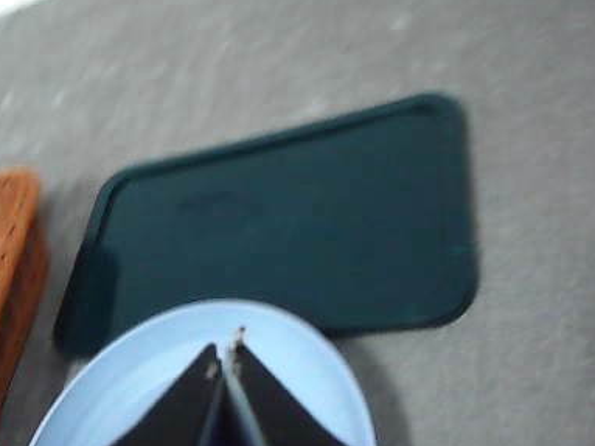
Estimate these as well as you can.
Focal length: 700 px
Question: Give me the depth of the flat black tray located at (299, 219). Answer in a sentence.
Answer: The flat black tray located at (299, 219) lies at roughly 419 mm from the camera.

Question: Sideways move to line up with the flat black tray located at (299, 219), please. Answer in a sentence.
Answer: Lining my fingers up with the flat black tray located at (299, 219) takes a sideways move of 44 mm to the right.

